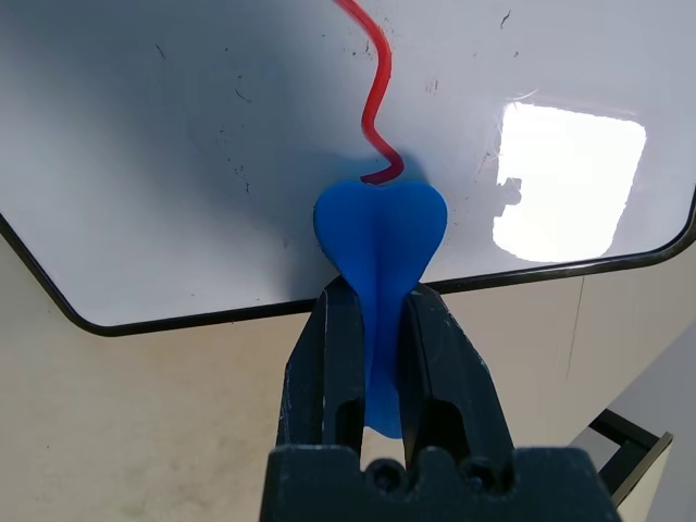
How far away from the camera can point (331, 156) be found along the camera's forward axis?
0.123 metres

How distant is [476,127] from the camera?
0.382 feet

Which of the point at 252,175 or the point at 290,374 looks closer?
the point at 290,374

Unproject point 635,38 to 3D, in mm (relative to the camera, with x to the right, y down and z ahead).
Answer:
(73, -55, 104)

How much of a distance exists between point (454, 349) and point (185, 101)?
3.67 inches

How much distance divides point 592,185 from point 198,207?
4.67 inches

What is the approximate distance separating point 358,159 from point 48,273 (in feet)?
0.354

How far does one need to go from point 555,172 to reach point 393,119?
0.165 feet

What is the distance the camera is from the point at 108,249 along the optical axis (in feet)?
0.451

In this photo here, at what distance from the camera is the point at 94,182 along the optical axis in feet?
0.411

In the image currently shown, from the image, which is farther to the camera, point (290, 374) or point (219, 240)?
point (219, 240)

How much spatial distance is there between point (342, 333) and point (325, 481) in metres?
0.036

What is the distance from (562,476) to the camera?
0.203 ft

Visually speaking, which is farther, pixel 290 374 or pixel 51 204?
pixel 51 204

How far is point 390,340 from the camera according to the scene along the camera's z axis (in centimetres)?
10.6

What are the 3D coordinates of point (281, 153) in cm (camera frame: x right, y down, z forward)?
(-1.7, -3.0, 12.3)

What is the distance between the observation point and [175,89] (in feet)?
0.369

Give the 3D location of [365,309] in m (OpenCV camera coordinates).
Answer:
(0.006, 0.012, 0.105)

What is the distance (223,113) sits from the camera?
0.382ft

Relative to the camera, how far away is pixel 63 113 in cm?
11.5

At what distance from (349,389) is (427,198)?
5.1 centimetres
